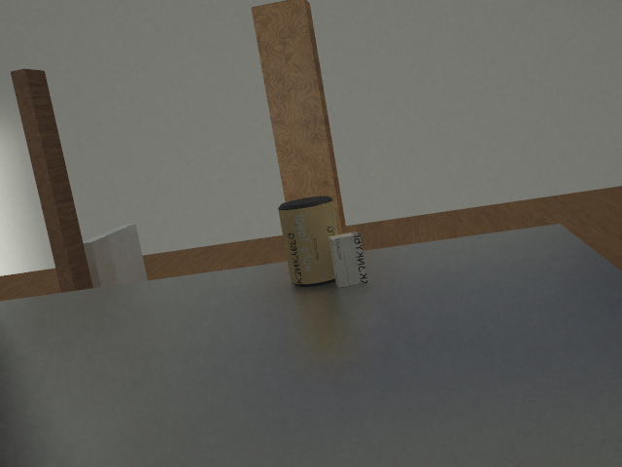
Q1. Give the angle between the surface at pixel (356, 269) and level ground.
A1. 90°

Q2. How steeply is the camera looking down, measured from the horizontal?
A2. 9°

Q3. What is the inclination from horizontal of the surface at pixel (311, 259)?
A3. 90°

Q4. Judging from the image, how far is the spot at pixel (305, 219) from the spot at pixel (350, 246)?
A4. 69 mm

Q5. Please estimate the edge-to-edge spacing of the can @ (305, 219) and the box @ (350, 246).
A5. 10 mm

